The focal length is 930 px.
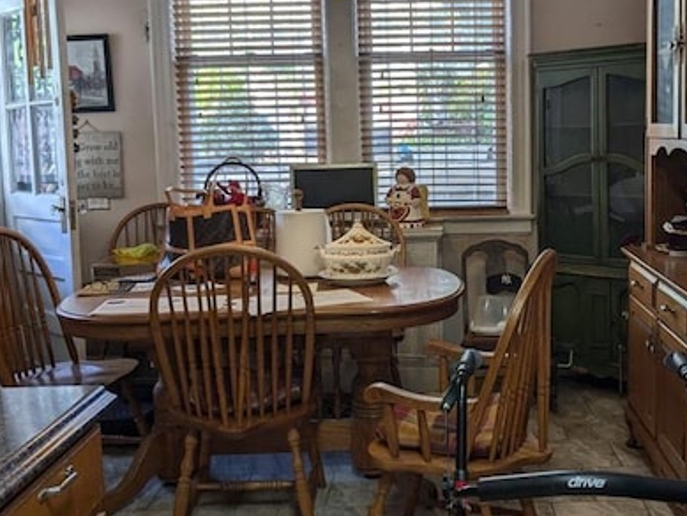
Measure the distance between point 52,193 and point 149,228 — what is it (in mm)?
582

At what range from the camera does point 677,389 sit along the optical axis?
9.71ft

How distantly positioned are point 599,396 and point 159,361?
7.88 ft

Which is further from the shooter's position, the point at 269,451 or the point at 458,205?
the point at 458,205

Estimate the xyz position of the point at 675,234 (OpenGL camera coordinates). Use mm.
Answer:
(1273, 90, -3467)

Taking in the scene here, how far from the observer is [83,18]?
4895 millimetres

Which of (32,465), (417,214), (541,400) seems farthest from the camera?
(417,214)

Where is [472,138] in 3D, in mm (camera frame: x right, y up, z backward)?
(690, 638, -4903)

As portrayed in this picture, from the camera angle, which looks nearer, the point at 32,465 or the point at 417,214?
the point at 32,465

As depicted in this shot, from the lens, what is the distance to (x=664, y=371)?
313 centimetres

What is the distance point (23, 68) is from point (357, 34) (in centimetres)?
166

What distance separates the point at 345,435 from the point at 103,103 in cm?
231

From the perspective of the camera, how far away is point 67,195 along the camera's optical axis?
4.41m

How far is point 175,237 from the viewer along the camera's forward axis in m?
3.54

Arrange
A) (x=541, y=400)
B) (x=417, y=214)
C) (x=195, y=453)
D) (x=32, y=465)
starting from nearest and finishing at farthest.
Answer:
(x=32, y=465)
(x=541, y=400)
(x=195, y=453)
(x=417, y=214)

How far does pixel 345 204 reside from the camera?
14.7 feet

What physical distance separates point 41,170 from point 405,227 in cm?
178

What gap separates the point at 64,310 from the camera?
3231 mm

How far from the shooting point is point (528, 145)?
481cm

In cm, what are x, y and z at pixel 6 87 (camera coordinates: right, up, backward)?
(-169, 86, -477)

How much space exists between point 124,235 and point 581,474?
11.9ft

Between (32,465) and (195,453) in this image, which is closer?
(32,465)

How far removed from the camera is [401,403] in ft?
8.24
